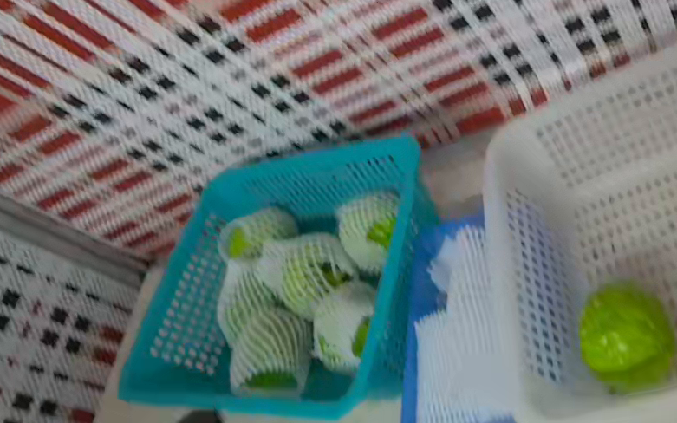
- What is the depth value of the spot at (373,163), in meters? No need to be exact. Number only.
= 0.67
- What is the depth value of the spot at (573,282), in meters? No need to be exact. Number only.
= 0.51
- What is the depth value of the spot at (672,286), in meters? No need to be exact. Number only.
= 0.46
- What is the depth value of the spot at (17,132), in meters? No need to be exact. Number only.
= 0.84
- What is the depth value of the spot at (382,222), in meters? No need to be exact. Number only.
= 0.65
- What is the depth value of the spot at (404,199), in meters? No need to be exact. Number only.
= 0.58
